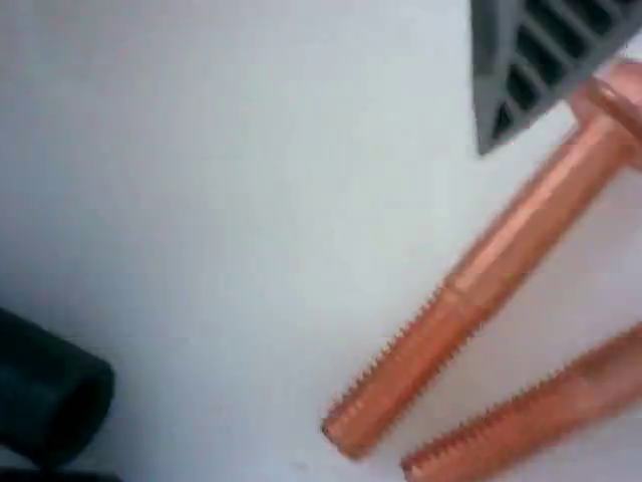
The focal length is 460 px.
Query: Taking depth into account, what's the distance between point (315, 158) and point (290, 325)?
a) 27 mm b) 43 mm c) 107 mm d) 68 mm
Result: d
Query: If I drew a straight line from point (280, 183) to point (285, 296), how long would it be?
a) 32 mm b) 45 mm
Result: b
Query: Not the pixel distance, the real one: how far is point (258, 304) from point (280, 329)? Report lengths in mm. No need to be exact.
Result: 14 mm
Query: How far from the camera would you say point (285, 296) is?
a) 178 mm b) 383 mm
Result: a
